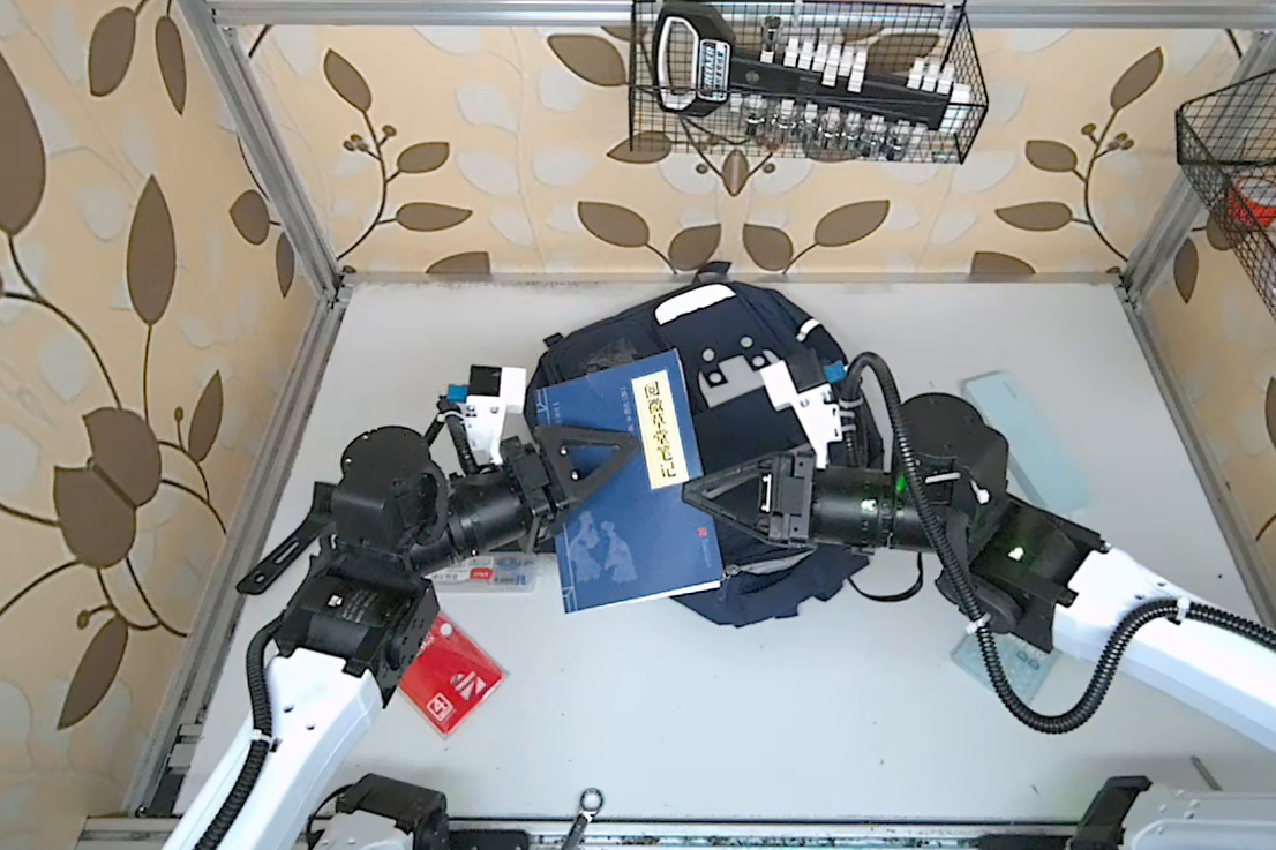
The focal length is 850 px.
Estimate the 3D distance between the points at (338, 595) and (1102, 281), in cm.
112.0
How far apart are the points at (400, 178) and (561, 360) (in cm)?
34.1
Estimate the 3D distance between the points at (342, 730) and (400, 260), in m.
0.865
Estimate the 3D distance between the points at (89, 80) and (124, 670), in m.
0.565
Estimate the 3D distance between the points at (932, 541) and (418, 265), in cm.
94.8
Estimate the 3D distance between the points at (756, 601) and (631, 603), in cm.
25.8
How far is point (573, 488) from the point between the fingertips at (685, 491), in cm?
9.0
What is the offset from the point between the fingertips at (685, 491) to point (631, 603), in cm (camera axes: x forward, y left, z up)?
-1.0, 4.1, -8.4
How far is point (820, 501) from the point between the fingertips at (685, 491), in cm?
10.9
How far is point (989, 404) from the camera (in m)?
1.073
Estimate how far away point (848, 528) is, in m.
0.605
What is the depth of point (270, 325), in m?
1.083
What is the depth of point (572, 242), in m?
1.220
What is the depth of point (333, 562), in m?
0.588
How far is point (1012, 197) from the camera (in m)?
1.152
